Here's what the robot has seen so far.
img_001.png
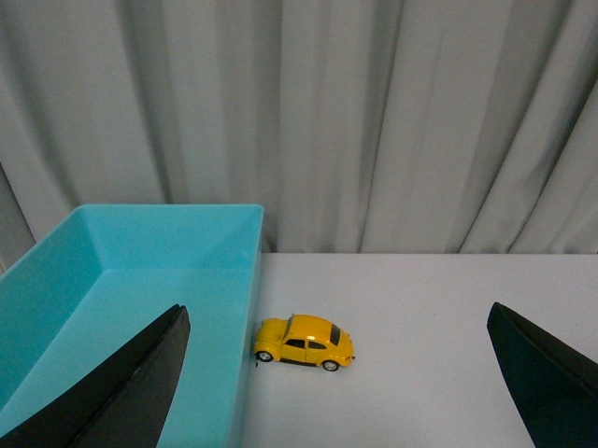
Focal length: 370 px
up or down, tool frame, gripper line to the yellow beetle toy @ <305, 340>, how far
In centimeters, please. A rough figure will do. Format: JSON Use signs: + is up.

{"up_cm": -22}

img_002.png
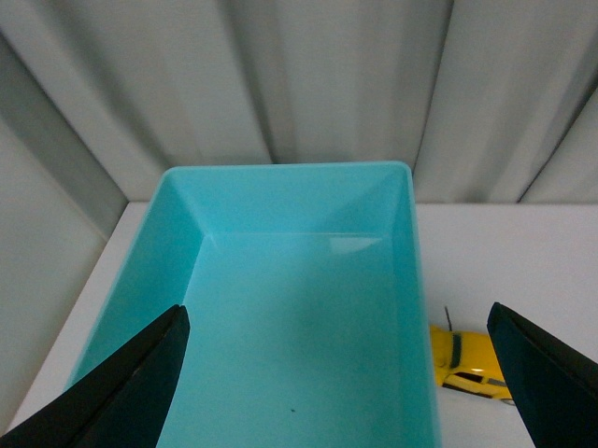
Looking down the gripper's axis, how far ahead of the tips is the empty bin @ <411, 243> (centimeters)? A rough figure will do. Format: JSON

{"result_cm": 17}

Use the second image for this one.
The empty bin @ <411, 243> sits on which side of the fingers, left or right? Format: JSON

{"result": "right"}

